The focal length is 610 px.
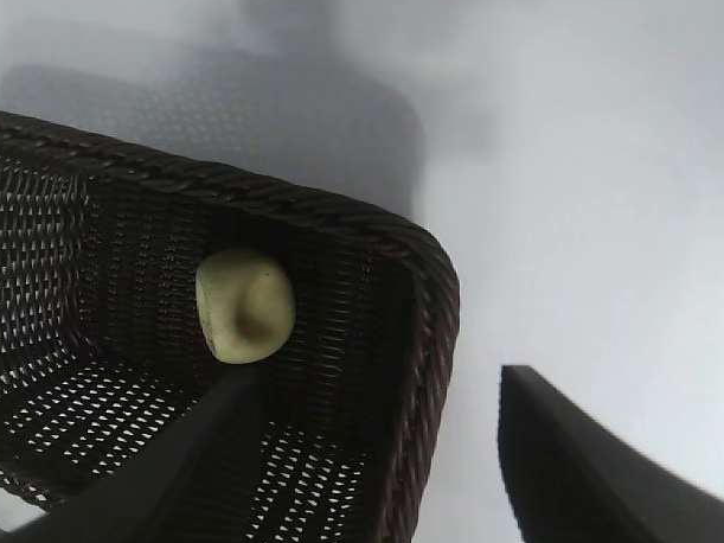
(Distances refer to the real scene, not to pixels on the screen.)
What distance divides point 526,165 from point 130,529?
0.282 meters

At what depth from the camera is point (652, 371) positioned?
1.011ft

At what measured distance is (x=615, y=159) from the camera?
30.2 centimetres

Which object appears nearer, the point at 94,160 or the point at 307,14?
the point at 94,160

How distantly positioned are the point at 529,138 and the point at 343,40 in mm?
116

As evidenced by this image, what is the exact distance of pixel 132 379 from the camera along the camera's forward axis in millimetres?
386

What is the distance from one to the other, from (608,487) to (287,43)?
321 millimetres

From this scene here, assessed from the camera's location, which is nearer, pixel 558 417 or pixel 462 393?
pixel 558 417

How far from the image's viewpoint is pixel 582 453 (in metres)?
0.086

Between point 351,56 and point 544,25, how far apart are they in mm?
103

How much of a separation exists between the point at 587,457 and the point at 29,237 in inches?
14.24

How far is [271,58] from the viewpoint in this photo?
1.152 feet

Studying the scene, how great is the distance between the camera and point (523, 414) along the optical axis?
0.105 metres

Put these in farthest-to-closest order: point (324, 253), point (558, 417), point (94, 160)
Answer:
point (324, 253)
point (94, 160)
point (558, 417)

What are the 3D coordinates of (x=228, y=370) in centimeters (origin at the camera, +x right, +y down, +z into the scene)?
(-8.1, 6.0, 36.9)

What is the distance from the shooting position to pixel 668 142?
0.295 metres

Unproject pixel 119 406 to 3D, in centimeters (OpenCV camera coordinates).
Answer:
(-14.6, 8.1, 37.1)

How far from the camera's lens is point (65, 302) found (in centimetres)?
39.5

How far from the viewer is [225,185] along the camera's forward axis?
24.9 centimetres

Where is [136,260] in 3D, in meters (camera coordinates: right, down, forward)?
(-0.139, -0.007, 0.378)

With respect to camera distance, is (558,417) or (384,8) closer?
(558,417)

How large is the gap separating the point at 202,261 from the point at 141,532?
0.302 metres

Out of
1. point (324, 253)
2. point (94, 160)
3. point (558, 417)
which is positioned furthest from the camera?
point (324, 253)
